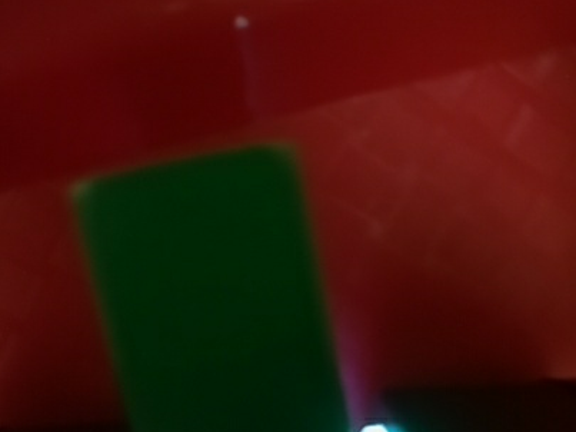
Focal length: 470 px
how far away is the surface at column 500, row 369 from the camera in this shot
[millimetres] Roughly is fine. Just the number.
Answer: 69
Could you tell me how far apart the surface at column 66, row 295 and the surface at column 558, row 372 really are in millimetres? Roughly is fine. Just the number.
Answer: 74
From the camera, how far is the surface at column 66, row 295 in millimetres? Roughly is fine. Just the number.
Answer: 64
